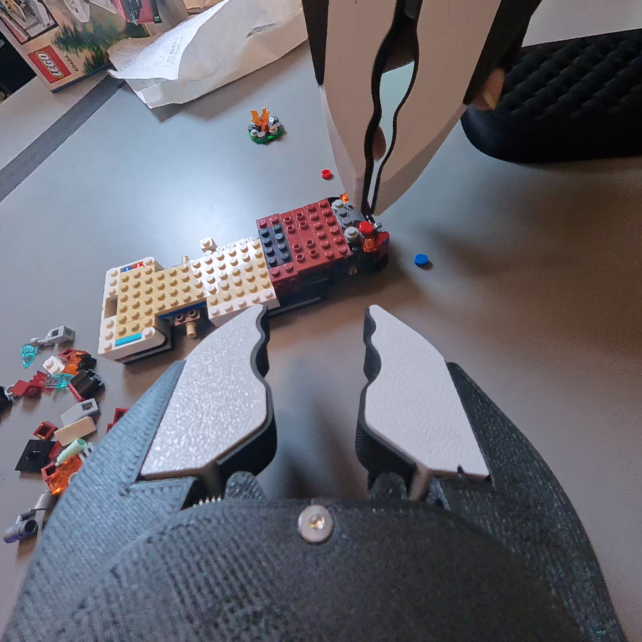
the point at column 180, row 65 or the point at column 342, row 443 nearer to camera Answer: The point at column 342, row 443.
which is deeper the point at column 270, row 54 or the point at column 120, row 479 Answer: The point at column 270, row 54.
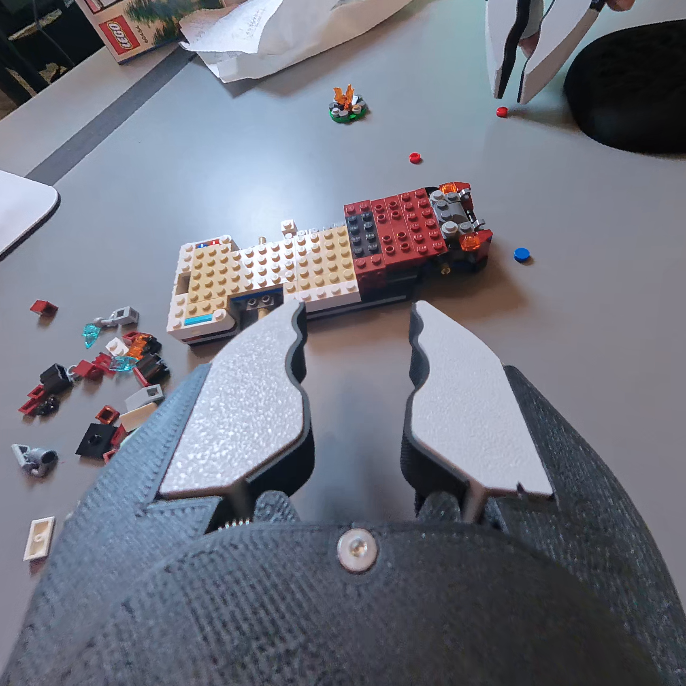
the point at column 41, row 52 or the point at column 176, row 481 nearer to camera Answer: The point at column 176, row 481.
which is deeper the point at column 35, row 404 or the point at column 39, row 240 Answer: The point at column 39, row 240.
